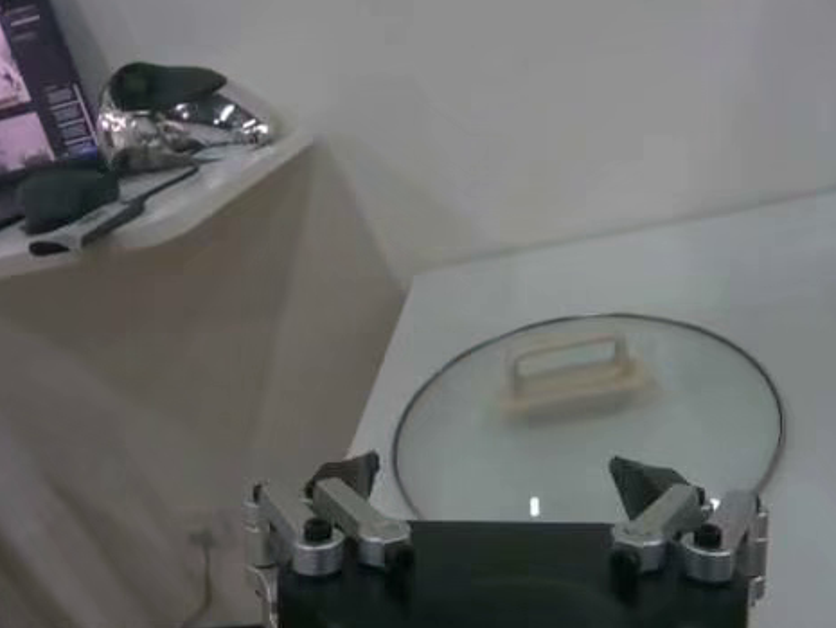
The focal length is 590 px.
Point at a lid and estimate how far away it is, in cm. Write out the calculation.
Pixel: (572, 393)
Edge pixels: (401, 418), (782, 418)
Span in the image = 782 - 401 = 381 px
Real span ~ 28.4 cm
Distance from the camera = focal length * real span / span in the image = 590 * 28.4 / 381 = 44.0 cm
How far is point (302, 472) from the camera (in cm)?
97.4
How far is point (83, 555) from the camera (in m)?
0.956
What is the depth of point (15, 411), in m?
0.950
